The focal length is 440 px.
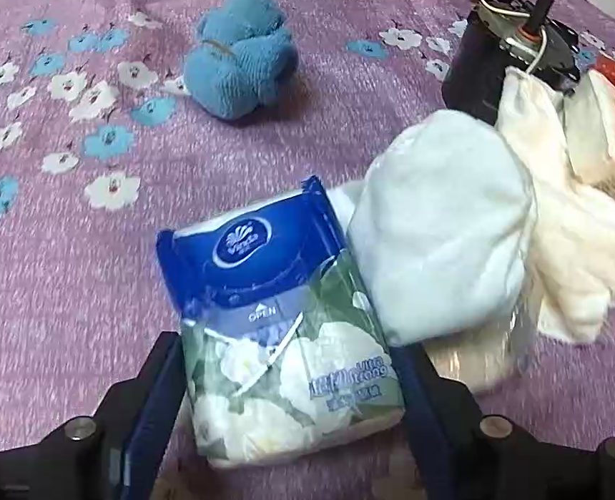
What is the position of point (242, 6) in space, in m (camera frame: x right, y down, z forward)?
(-0.028, -0.105, 0.168)

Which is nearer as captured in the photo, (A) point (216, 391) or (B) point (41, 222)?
(A) point (216, 391)

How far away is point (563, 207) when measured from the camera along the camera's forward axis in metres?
0.14

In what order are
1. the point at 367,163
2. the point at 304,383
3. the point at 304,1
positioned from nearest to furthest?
the point at 304,383 < the point at 367,163 < the point at 304,1

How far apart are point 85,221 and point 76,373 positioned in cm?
5.9

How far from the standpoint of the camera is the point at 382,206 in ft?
0.38

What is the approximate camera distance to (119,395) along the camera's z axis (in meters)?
0.09

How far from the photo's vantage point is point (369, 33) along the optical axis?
0.24 m

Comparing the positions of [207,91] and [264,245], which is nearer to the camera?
[264,245]

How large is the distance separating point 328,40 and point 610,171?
16.9cm

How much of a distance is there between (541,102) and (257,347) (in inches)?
5.58

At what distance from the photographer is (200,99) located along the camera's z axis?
17.9 cm

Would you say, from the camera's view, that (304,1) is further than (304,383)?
Yes

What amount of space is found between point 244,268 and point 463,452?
0.07 metres

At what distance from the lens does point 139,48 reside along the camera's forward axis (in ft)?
0.66

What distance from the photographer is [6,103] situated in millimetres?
181

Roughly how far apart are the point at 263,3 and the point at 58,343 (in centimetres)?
15.8

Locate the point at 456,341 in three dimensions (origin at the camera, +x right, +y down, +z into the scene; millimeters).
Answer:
(42, 26, 116)

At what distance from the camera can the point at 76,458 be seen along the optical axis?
6.5cm

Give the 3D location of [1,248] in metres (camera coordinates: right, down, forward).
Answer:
(-0.118, 0.001, 0.141)

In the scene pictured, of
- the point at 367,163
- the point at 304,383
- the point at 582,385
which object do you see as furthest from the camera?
the point at 367,163

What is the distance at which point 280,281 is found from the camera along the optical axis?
4.41 inches

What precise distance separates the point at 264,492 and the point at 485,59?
0.20m
